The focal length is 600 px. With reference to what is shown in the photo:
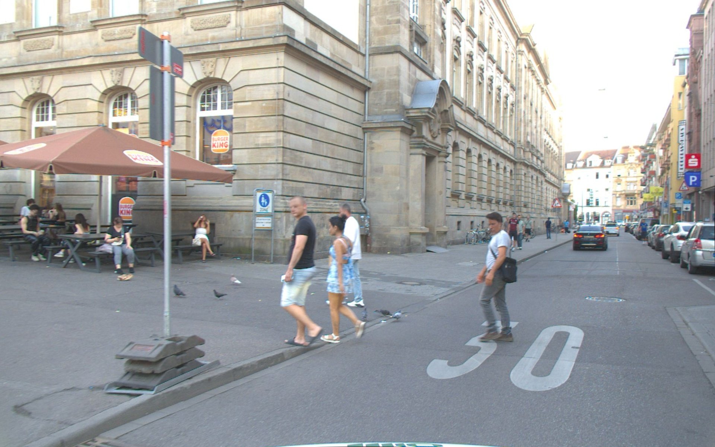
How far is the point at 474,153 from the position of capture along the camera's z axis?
127ft

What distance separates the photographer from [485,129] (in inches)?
1654

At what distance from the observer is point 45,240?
50.1 ft

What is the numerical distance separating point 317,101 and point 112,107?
7.49 metres

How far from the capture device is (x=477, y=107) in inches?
1557

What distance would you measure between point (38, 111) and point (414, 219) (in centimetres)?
1507

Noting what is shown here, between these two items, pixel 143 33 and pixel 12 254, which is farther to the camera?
pixel 12 254

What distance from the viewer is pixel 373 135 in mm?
23834

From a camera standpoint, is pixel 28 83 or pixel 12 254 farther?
pixel 28 83

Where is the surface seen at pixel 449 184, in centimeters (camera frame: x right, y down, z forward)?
(469, -183, 3279)

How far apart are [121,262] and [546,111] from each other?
73.4 metres

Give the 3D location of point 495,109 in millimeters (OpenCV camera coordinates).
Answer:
(10041, -7972, 45608)

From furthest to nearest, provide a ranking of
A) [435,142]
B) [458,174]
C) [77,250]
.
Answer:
1. [458,174]
2. [435,142]
3. [77,250]

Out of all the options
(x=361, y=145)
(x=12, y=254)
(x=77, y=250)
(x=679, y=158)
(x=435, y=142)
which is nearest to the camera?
(x=77, y=250)

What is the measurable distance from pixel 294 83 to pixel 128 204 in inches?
294

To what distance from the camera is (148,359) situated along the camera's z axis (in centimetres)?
497

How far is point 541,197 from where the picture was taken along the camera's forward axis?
67955mm

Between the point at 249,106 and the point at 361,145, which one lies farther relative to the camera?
the point at 361,145

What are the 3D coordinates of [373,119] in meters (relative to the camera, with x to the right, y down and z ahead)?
(0.40, -3.79, 23.88)

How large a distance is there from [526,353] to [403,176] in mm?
16749

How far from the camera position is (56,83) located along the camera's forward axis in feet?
70.4

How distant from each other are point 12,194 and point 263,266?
40.0ft

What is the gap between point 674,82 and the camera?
66.6 metres
